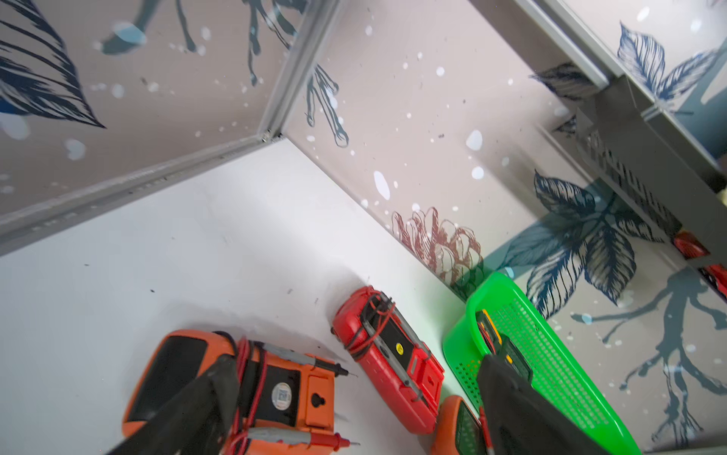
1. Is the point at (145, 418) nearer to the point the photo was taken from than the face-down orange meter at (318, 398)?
yes
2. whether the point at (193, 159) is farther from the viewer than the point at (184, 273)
yes
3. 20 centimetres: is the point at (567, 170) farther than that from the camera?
yes
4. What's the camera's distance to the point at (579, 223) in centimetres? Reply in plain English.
The point at (579, 223) sits 49.6 centimetres from the camera.
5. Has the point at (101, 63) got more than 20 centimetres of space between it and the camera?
yes
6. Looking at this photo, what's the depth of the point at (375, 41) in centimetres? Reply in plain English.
The depth of the point at (375, 41) is 46.6 centimetres.
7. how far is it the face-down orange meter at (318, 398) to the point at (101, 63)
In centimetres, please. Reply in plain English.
From the face-down orange meter at (318, 398) to the point at (101, 63) it is 37.5 centimetres.
